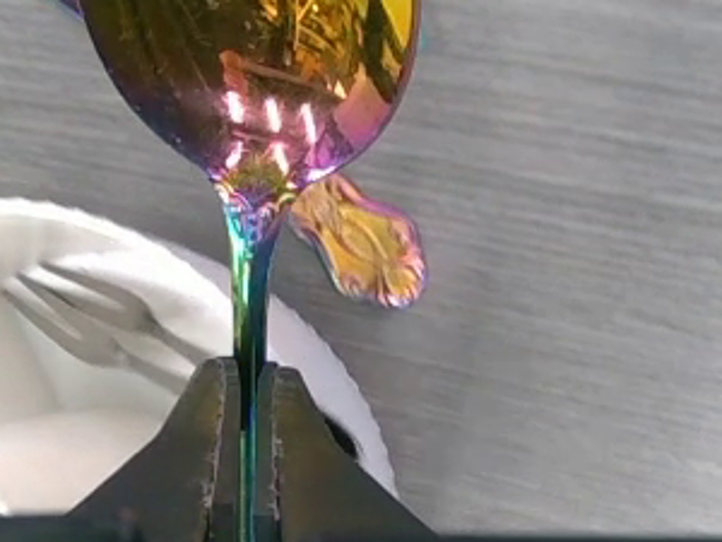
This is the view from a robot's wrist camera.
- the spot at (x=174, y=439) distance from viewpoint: 0.110 meters.
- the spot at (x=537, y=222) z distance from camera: 0.249 meters.
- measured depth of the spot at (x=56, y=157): 0.268 meters.
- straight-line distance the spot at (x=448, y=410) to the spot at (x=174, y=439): 0.147 meters.
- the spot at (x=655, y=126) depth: 0.247 meters.
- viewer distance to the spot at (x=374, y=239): 0.250 meters.
